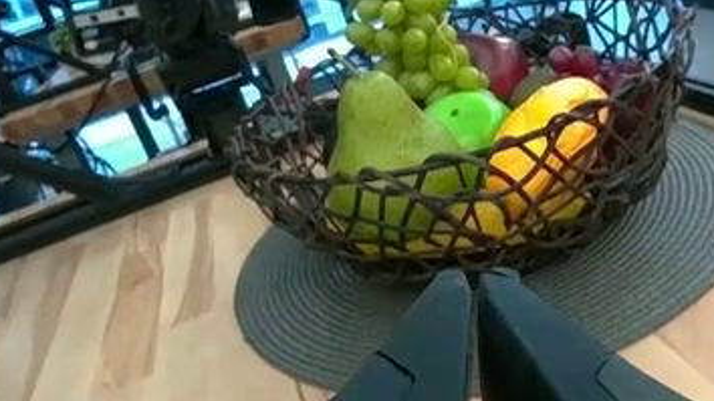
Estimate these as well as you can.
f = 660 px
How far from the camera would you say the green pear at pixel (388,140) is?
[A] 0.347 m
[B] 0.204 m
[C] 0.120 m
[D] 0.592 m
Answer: [A] 0.347 m
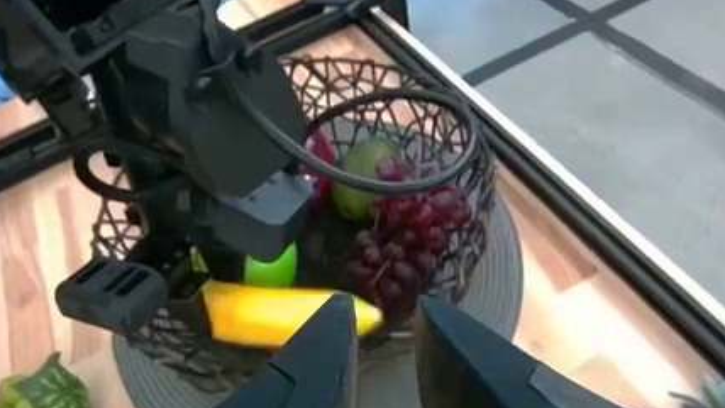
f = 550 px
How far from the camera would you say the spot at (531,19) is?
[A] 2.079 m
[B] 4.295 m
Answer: [A] 2.079 m
